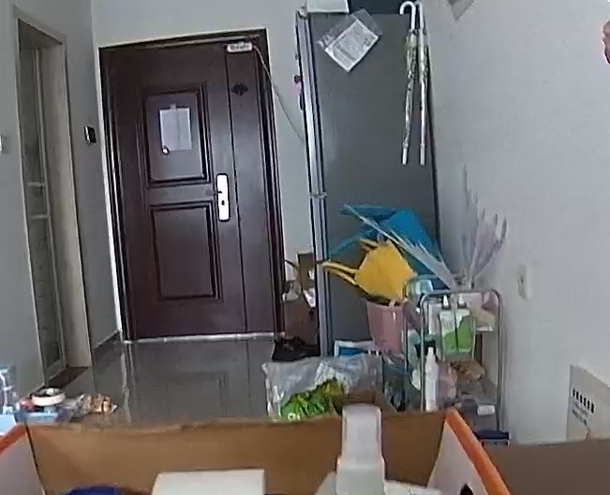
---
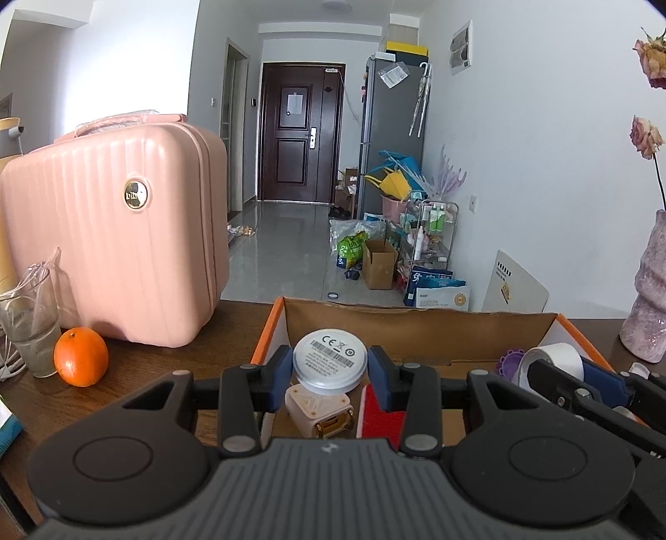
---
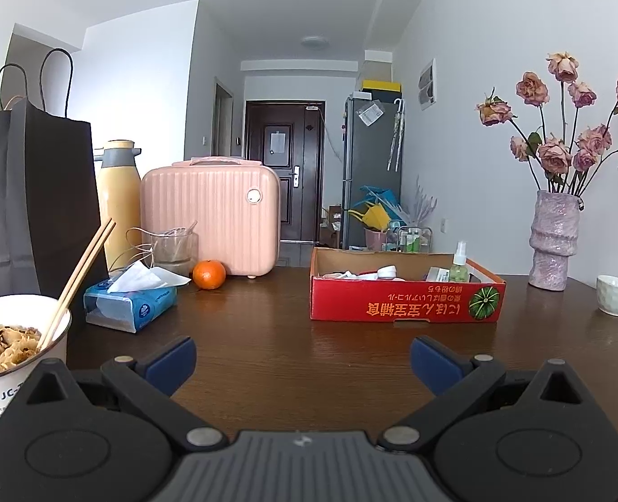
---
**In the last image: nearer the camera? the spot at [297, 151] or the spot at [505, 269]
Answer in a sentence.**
Of the spot at [297, 151] and the spot at [505, 269], the one in front from the camera's view is the spot at [505, 269].

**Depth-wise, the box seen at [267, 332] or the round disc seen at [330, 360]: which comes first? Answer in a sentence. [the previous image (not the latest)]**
Of the box seen at [267, 332] and the round disc seen at [330, 360], the shallower in depth is the round disc.

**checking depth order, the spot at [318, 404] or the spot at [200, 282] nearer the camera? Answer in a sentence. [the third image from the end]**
Out of the spot at [318, 404] and the spot at [200, 282], closest to the camera is the spot at [318, 404].

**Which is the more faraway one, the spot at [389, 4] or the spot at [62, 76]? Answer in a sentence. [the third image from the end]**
Comparing the spot at [62, 76] and the spot at [389, 4], the more distant object is the spot at [62, 76].

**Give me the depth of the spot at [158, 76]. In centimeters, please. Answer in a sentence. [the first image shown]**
The camera is separated from the spot at [158, 76] by 466 cm.

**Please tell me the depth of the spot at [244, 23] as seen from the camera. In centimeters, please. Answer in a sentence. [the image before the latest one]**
The distance between the lens and the spot at [244, 23] is 264 cm.

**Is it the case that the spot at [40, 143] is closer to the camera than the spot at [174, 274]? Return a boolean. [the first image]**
true

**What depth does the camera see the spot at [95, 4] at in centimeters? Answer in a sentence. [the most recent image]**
The distance from the camera to the spot at [95, 4] comes out to 203 cm.

